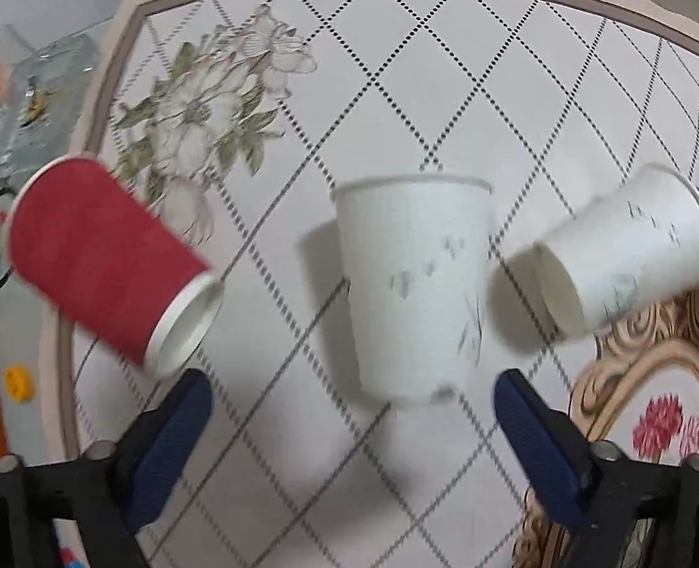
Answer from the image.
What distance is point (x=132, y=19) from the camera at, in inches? 10.3 inches, roughly.
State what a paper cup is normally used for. holding drinks
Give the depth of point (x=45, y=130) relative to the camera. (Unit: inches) 10.1 inches.
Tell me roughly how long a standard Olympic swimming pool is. 50 metres
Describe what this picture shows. A gripper with dark blue pads is over a patterned, flower-decorated surface with one red and two white paper cups on it.
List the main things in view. paper cups, patterned table covering, gripper fingers
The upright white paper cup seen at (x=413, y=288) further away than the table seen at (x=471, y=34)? No
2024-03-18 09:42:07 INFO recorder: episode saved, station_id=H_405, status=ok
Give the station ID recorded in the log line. H_405
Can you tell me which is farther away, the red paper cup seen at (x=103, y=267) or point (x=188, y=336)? Point (x=188, y=336) is further.
